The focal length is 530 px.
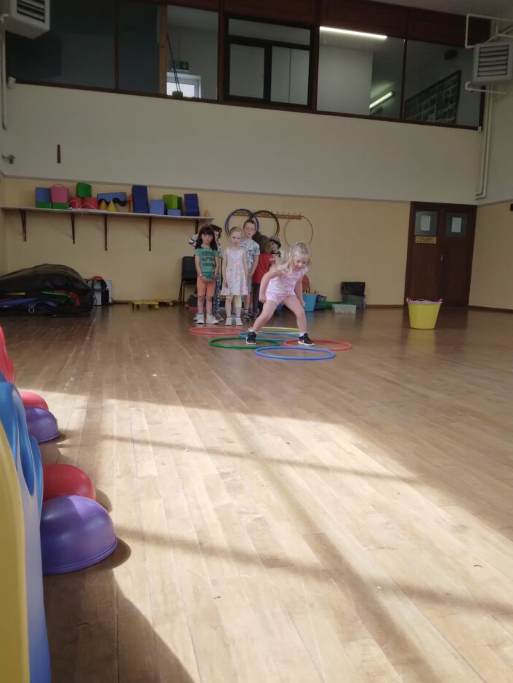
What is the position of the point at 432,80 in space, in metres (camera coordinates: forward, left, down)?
(10.72, -3.49, -5.19)

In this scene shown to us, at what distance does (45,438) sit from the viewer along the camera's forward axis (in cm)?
218

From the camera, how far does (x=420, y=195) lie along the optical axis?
35.0 feet

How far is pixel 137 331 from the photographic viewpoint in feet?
18.8

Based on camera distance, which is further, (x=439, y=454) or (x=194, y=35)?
(x=194, y=35)

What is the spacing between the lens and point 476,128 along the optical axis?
1078cm

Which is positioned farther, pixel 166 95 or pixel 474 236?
pixel 474 236

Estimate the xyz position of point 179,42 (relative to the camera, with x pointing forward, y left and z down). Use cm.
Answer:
(923, 133, -513)

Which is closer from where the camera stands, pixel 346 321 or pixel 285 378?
pixel 285 378

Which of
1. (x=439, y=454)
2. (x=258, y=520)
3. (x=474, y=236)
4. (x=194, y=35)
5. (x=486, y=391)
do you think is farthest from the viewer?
(x=474, y=236)

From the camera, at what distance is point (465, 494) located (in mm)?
1790

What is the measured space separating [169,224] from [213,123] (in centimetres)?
191

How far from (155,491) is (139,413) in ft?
3.03

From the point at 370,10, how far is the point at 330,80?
1368 mm

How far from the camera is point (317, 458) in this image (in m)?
2.10

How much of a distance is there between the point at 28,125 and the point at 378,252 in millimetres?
6652

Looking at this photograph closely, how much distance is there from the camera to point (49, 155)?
28.8 feet

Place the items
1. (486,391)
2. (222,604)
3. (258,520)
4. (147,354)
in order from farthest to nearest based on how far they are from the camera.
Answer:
1. (147,354)
2. (486,391)
3. (258,520)
4. (222,604)

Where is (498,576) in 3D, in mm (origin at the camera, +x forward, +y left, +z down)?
(1308, -593, 578)

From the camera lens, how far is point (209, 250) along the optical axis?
6.56m

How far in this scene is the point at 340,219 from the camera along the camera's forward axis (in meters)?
10.4

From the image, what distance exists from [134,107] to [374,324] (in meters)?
5.45

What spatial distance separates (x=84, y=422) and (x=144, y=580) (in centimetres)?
133
